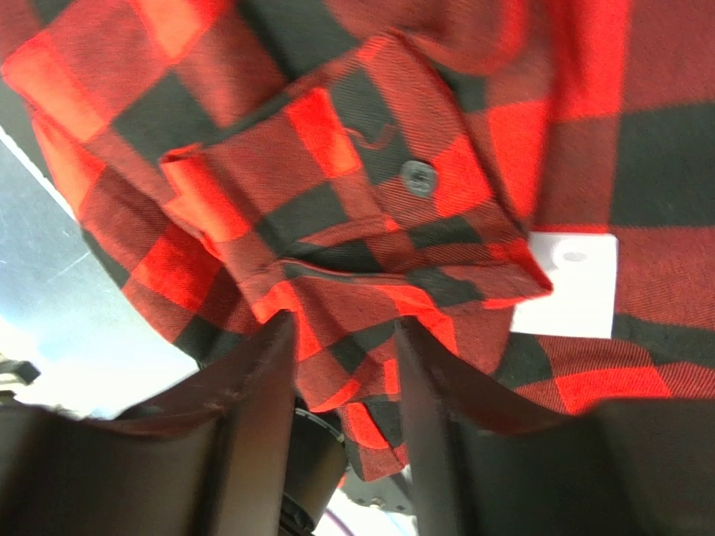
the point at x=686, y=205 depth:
0.142 meters.
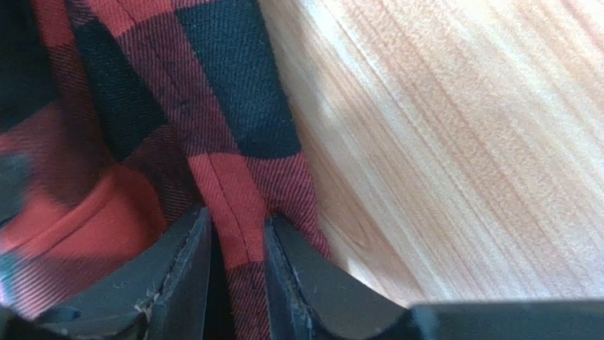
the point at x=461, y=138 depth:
0.108 meters.
